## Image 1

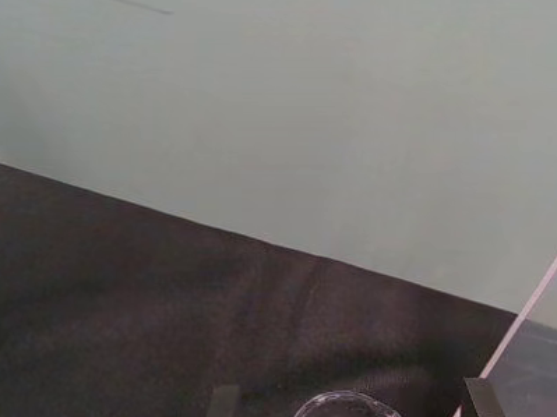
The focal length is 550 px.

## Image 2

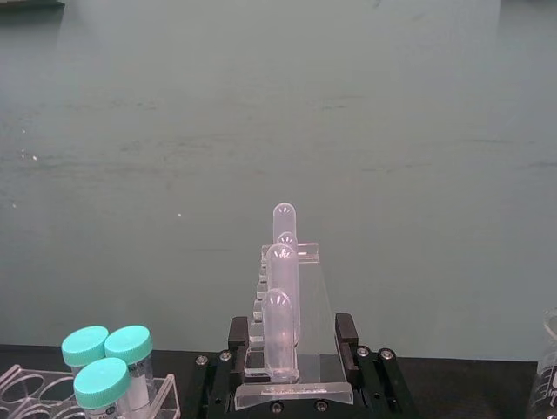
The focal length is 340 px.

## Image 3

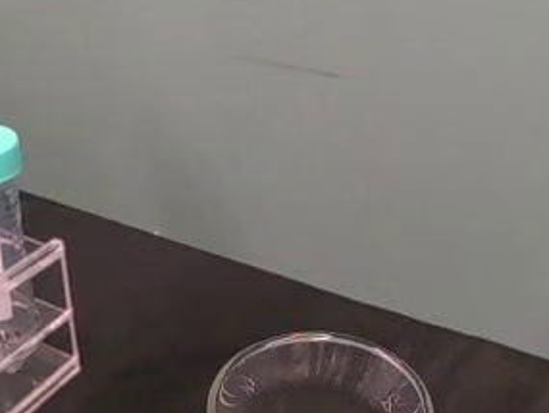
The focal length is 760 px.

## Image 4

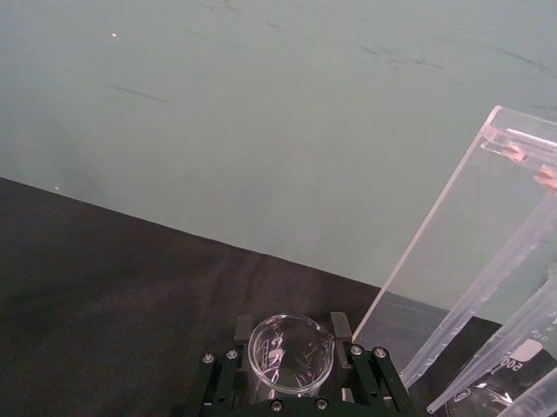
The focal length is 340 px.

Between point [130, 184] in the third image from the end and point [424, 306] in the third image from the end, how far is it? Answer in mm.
715

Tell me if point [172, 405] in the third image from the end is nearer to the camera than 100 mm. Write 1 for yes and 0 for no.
0

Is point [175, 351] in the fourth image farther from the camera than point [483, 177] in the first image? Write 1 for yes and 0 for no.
0

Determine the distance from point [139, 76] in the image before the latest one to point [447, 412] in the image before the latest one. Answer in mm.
636

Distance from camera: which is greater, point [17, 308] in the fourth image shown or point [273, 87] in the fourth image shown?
point [273, 87] in the fourth image shown

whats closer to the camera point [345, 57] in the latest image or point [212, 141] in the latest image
point [345, 57] in the latest image

